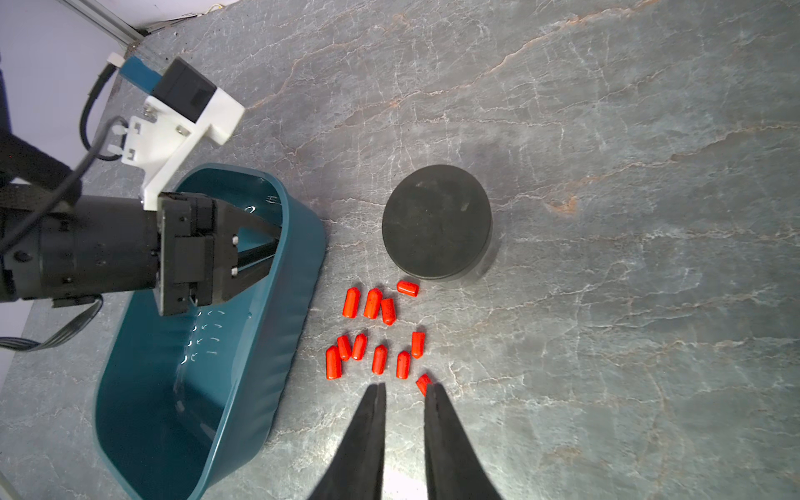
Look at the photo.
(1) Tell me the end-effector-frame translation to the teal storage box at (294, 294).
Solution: 8.9 cm to the left, 4.9 cm down, 12.3 cm forward
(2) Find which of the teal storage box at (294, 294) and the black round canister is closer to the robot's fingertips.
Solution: The black round canister
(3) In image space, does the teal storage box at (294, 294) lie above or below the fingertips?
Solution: Above
